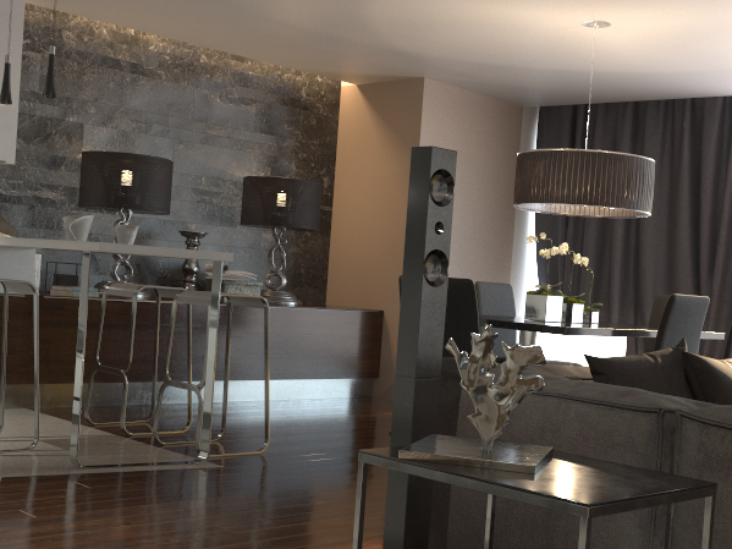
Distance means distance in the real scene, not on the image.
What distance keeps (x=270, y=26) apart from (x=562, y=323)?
2753mm

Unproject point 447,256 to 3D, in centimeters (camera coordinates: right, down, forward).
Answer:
(21, -5, 274)

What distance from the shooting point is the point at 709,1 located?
18.2 feet

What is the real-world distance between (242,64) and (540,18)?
113 inches

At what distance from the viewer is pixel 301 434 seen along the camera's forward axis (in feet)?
20.4

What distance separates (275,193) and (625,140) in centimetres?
296

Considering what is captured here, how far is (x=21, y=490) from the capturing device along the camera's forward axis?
14.0 ft

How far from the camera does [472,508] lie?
2939 millimetres

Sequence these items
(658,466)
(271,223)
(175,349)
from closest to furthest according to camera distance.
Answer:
(658,466) < (175,349) < (271,223)

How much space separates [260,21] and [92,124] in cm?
146

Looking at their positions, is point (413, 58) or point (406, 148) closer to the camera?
point (413, 58)

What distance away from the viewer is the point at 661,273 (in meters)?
8.62

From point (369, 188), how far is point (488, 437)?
6.46 metres

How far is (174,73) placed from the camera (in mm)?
7916

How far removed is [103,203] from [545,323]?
10.0 ft

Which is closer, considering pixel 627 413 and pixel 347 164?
pixel 627 413

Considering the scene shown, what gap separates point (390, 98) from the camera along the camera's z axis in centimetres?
854

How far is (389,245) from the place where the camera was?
8.46m

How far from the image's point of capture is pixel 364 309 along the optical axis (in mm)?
8323

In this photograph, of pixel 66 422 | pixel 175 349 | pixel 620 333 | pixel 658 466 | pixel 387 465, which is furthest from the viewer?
pixel 175 349

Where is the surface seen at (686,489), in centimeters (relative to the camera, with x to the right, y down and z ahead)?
(63, 42, 207)

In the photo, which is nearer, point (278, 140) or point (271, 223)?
point (271, 223)

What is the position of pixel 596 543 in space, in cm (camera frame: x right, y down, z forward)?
(56, 65, 257)
